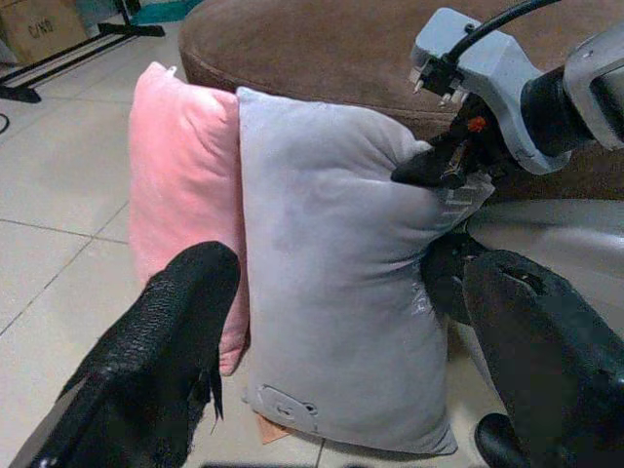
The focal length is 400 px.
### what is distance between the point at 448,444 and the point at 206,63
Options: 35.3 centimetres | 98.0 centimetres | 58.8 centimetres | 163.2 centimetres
58.8 centimetres

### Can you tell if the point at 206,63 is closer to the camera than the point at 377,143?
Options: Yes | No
No

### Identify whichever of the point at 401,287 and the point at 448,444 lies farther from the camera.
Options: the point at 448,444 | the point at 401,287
the point at 448,444

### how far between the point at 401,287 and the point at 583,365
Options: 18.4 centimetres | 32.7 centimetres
32.7 centimetres

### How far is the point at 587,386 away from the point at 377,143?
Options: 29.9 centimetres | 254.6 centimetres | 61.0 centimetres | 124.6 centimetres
29.9 centimetres

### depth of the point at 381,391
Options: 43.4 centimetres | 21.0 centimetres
43.4 centimetres

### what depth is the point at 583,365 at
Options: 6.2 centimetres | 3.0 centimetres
6.2 centimetres

